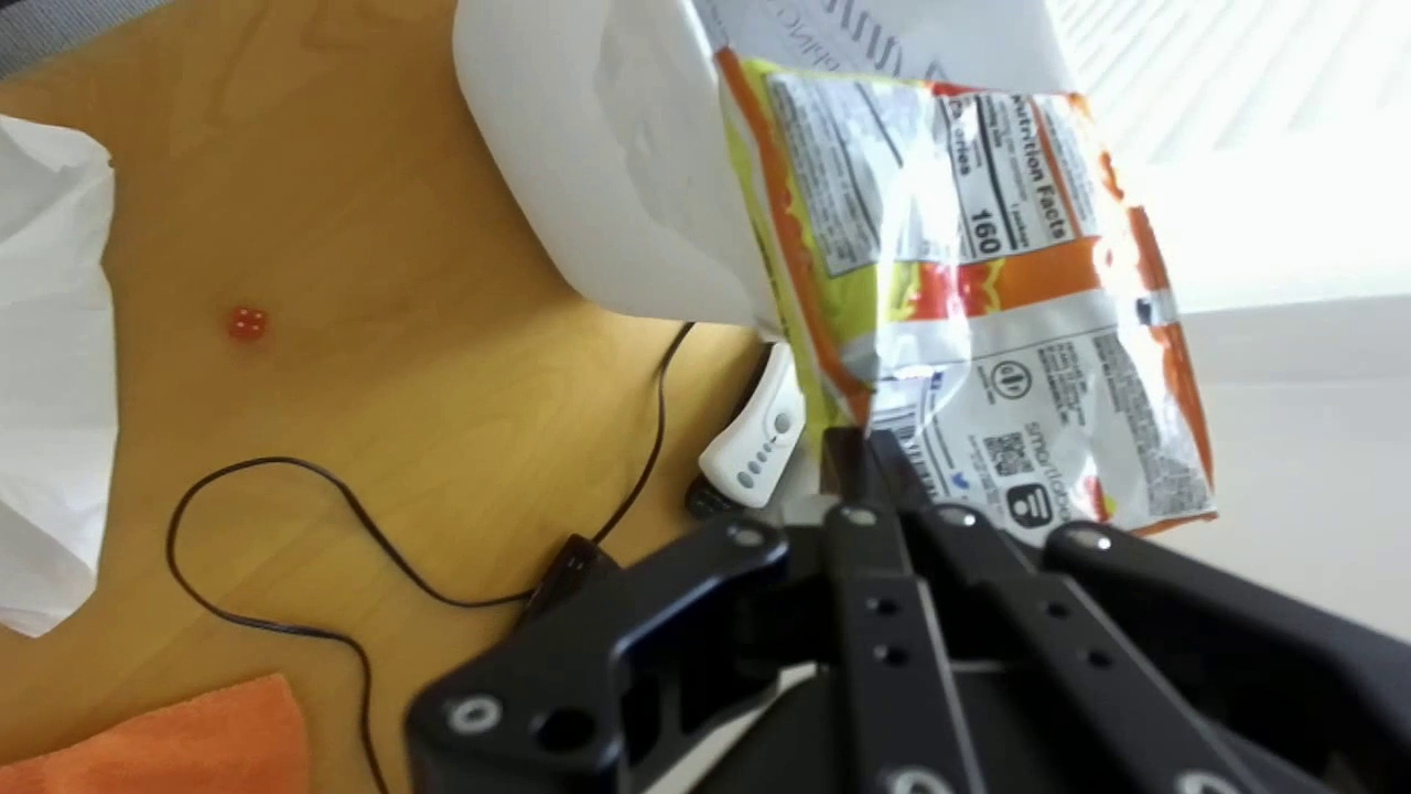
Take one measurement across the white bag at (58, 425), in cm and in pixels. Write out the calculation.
Actual size ≈ 24.7 cm
Opposite edges: (58, 128), (58, 622)
Size in pixels = 622 - 128 = 494 px
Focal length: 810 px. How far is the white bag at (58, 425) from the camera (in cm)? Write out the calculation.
Distance = focal length × actual size / size in pixels = 810 × 24.7 / 494 = 40.5 cm
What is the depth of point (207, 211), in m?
0.449
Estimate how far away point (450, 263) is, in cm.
52.6
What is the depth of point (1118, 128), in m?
0.659
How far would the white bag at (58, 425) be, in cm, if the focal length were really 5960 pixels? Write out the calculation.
Distance = focal length × actual size / size in pixels = 5960 × 24.7 / 494 = 298.0 cm
